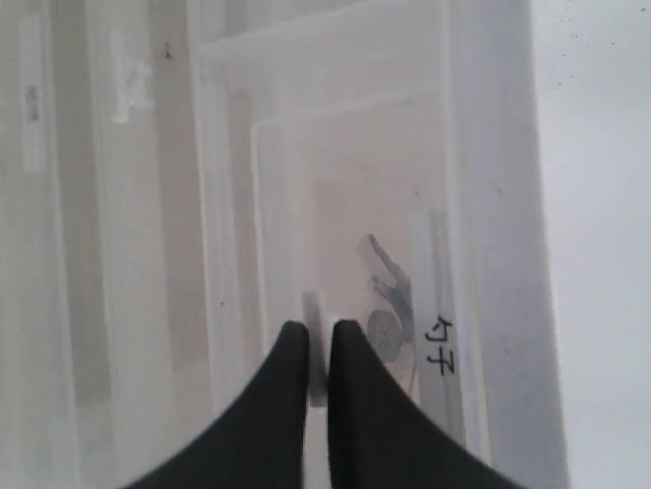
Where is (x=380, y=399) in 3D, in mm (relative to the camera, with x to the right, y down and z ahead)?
(9, 29, 83)

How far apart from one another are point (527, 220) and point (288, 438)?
0.101 metres

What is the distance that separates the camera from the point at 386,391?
0.086m

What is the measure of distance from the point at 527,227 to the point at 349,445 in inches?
3.77

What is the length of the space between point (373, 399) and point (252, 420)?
0.066ft

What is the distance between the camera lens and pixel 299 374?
3.60 inches

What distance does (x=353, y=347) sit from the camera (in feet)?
0.335

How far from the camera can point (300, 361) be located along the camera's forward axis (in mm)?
96

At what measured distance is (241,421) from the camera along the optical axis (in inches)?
2.96

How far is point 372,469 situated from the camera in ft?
0.207

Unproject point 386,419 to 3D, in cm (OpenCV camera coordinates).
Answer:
(0.9, 3.0, 7.7)

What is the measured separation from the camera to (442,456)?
2.64 inches

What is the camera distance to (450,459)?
0.218ft

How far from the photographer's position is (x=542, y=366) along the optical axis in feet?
0.482

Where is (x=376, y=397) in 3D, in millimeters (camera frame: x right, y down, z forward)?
(9, 29, 84)
